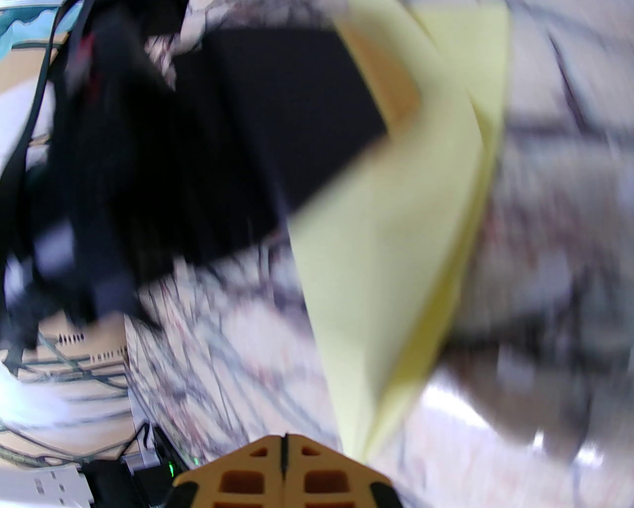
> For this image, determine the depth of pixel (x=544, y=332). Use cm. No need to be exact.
8
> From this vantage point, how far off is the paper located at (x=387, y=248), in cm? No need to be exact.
12
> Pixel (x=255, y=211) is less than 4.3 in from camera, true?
Yes.
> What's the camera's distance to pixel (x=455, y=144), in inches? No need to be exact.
4
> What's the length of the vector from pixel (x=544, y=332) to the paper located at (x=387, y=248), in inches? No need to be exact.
3
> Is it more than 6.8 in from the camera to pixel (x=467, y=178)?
No.
